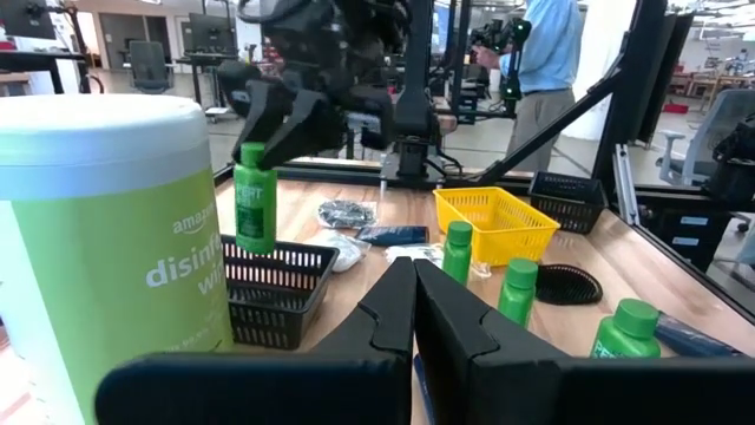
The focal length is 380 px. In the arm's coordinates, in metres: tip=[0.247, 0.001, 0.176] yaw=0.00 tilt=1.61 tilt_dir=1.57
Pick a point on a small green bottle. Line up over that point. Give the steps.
Small green bottle: at (251, 203)
Spot straight below the gripper: below the image
Error right in the image ≈ -0.115 m
Error up in the image ≈ 0.207 m
Image right, in the arm's axes = (cos(yaw), sin(yaw)) = (cos(0.00), sin(0.00)) = (1.000, 0.000)
Image up, in the arm's axes = (-sin(yaw), cos(yaw)) = (0.000, 1.000)
Move = error right * image right + error up * image up = -0.115 * (1.000, 0.000) + 0.207 * (0.000, 1.000) = (-0.115, 0.207) m
Target = tip + move = (0.247, 0.001) + (-0.115, 0.207) = (0.132, 0.208) m
Distance to move = sqrt((-0.115)^2 + 0.207^2) = 0.237 m
Lined up to begin with (within 0.02 m)? 0.237 >= 0.02, so no
